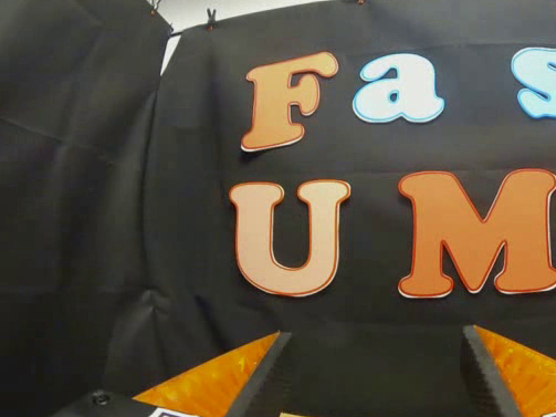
Q: How far is point (x=165, y=254) from me, looking through this camera? Tell me briefly.
A: Roughly 97.3 cm.
Q: Please determine how far apart point (x=283, y=310) and point (x=165, y=254) are. Tell me briefly.
A: Looks like 39.3 cm.
Q: From where this photo was taken, how far away is point (x=543, y=262)? Tell me briefly.
A: Somewhere near 56.3 cm.
Q: Check whether the distance from the camera to point (x=187, y=133) exceeds 170 cm. Answer yes or no.
A: No
